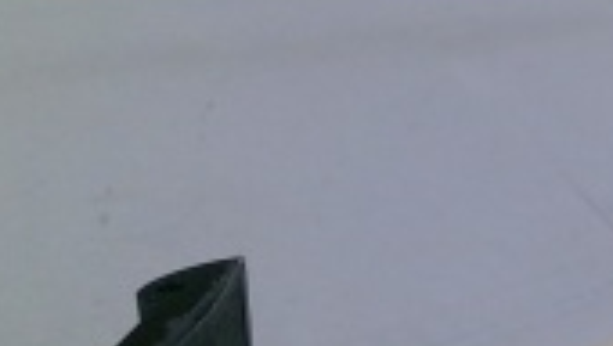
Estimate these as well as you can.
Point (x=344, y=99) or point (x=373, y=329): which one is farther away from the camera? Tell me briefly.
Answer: Point (x=344, y=99), I'd say.
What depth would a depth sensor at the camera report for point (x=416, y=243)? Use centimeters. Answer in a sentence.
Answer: The camera is 22.9cm from point (x=416, y=243).
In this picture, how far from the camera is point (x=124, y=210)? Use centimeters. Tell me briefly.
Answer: 22.6cm from the camera.
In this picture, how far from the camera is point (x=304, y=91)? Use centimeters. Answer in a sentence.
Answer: Its depth is about 28.4cm.
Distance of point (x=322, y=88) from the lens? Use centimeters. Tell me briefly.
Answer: Around 28.7cm.
